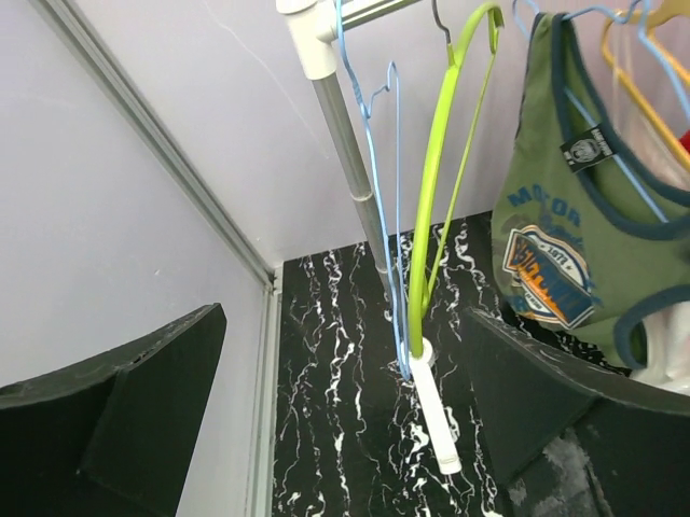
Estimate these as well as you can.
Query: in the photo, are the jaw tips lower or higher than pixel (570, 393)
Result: higher
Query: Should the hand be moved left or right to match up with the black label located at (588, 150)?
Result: right
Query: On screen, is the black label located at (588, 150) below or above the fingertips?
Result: above
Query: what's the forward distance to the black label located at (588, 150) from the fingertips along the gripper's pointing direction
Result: 28.2 cm
